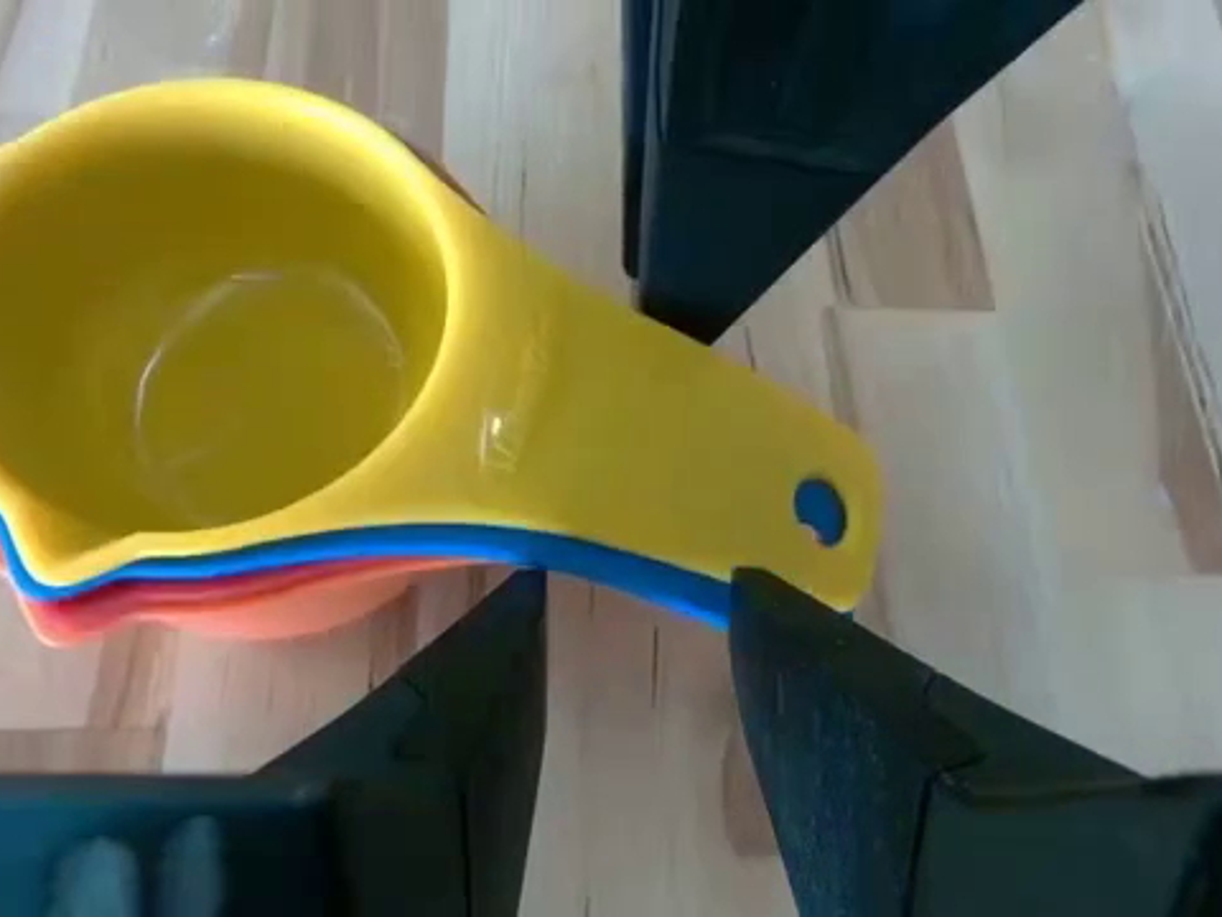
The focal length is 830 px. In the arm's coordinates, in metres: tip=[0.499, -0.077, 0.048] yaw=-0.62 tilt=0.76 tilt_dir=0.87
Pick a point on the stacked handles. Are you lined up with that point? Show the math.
Stacked handles: at (775, 520)
Spot straight below the gripper: (649, 609)
Gap right in the image ≈ 0.018 m
Gap up in the image ≈ 0.013 m
Image right, in the arm's axes = (cos(yaw), sin(yaw)) = (cos(-0.62), sin(-0.62)) = (0.814, -0.581)
Image up, in the arm's axes = (-sin(yaw), cos(yaw)) = (0.581, 0.814)
Move = gap right * image right + gap up * image up = 0.018 * (0.814, -0.581) + 0.013 * (0.581, 0.814) = (0.022, 0.000) m
Goal = tip + move = (0.499, -0.077) + (0.022, 0.000) = (0.521, -0.077) m
Length of the move = sqrt(0.022^2 + 0.000^2) = 0.022 m
Lined up (within 0.02 m)? 0.022 >= 0.02, so no
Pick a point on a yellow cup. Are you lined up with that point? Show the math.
Yellow cup: at (189, 332)
Spot straight below the gripper: (649, 609)
Gap right in the image ≈ -0.073 m
Gap up in the image ≈ 0.049 m
Image right, in the arm's axes = (cos(yaw), sin(yaw)) = (cos(-0.62), sin(-0.62)) = (0.814, -0.581)
Image up, in the arm's axes = (-sin(yaw), cos(yaw)) = (0.581, 0.814)
Move = gap right * image right + gap up * image up = -0.073 * (0.814, -0.581) + 0.049 * (0.581, 0.814) = (-0.031, 0.082) m
Goal = tip + move = (0.499, -0.077) + (-0.031, 0.082) = (0.468, 0.005) m
Length of the move = sqrt((-0.031)^2 + 0.082^2) = 0.088 m
Lined up (within 0.02 m)? 0.088 >= 0.02, so no
